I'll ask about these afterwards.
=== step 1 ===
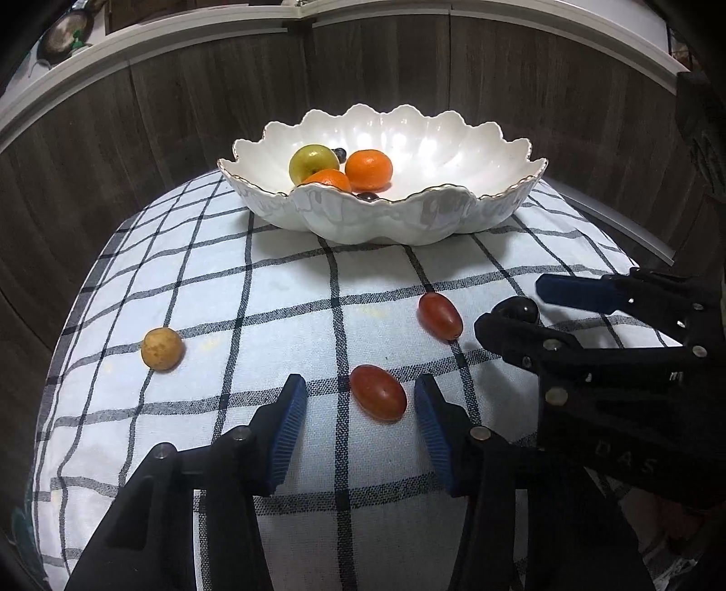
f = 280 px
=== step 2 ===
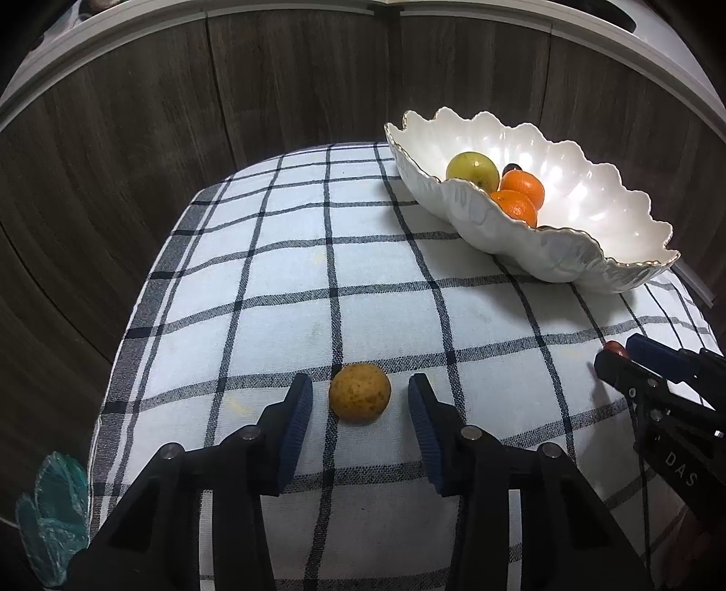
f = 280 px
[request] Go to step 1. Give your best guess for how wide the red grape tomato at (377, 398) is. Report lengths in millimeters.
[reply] 20 millimeters.
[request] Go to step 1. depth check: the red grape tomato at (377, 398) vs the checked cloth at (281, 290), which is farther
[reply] The checked cloth.
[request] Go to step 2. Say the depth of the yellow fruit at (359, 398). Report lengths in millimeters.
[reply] 108 millimeters.
